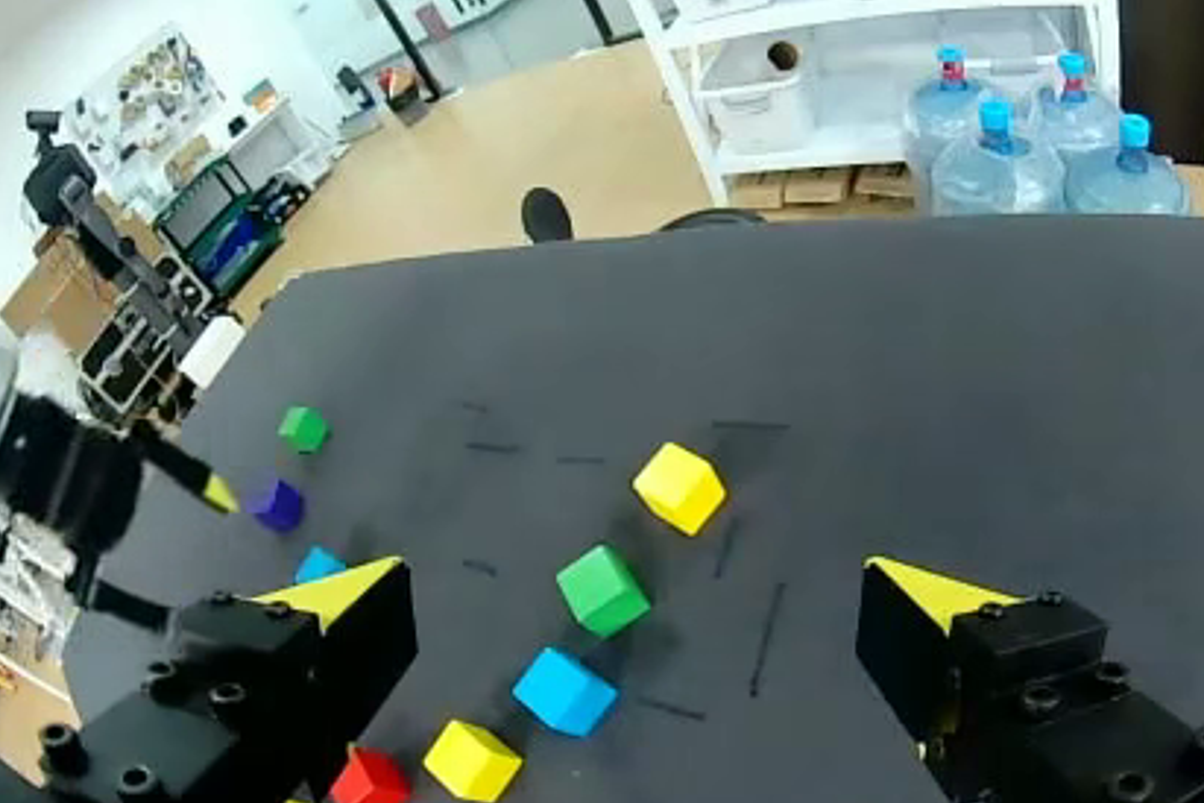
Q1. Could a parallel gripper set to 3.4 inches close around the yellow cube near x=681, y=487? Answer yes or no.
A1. yes

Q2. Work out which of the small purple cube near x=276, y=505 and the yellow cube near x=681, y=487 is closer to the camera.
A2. yellow cube

